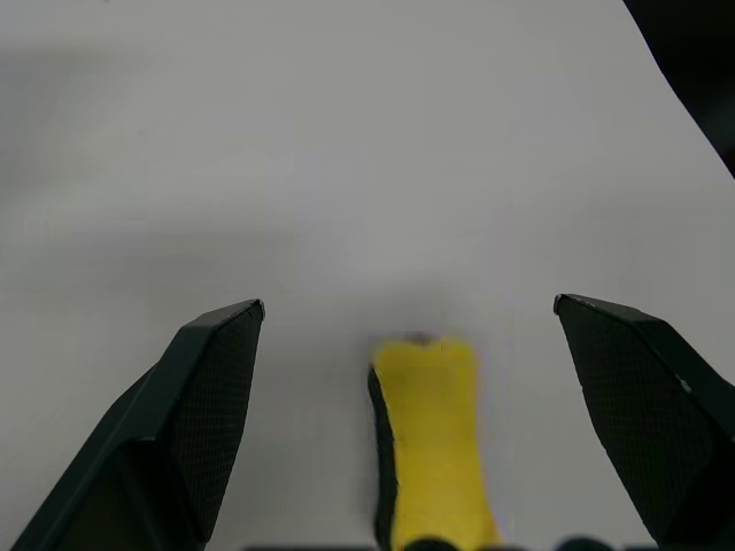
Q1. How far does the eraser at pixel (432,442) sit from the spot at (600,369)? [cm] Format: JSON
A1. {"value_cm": 8.2}

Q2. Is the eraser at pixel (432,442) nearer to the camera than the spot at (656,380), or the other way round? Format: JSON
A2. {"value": "spot at (656,380)"}

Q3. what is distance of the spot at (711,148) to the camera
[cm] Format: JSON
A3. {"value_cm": 27.4}

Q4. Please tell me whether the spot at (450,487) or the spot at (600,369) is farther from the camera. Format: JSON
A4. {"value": "spot at (450,487)"}

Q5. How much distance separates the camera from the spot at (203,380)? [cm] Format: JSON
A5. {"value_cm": 7.0}

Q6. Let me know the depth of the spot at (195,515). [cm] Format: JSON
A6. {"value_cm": 6.6}

